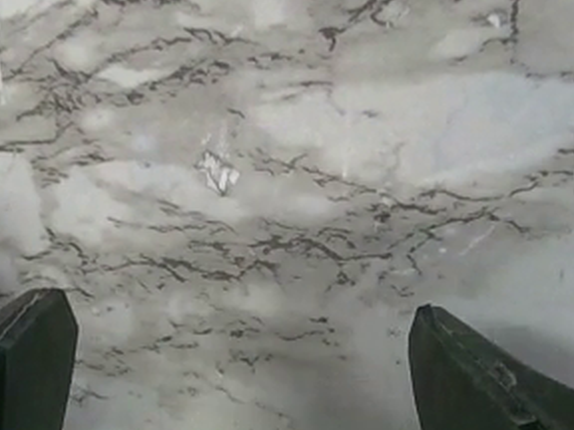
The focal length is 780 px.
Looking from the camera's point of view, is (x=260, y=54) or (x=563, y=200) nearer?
(x=563, y=200)

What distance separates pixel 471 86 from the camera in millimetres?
170

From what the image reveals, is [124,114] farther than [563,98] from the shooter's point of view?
Yes

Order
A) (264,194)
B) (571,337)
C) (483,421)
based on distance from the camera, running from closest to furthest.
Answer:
(483,421) < (571,337) < (264,194)

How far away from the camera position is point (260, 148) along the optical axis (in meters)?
0.19

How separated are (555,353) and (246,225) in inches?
2.94

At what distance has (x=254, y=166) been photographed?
7.42 inches

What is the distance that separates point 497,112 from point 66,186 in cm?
11.3

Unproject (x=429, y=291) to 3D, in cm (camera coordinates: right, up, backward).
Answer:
(3.1, -1.7, -17.0)

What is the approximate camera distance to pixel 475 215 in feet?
0.55

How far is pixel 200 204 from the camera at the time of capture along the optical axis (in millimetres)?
193

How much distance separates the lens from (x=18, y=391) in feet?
0.40

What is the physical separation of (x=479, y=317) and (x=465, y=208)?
0.02 m

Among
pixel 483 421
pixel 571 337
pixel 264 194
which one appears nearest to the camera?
pixel 483 421

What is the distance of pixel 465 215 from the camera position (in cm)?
16.9

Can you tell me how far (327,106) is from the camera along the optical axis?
0.18 m

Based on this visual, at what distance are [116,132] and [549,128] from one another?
0.11 m

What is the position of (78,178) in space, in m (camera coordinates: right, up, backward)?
(-0.056, 0.010, -0.208)

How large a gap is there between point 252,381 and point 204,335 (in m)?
0.02

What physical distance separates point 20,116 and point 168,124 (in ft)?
0.16

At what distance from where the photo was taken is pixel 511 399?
9.6 centimetres

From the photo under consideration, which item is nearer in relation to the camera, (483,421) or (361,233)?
(483,421)

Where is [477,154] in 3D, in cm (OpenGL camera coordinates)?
(4.1, 1.3, -16.9)
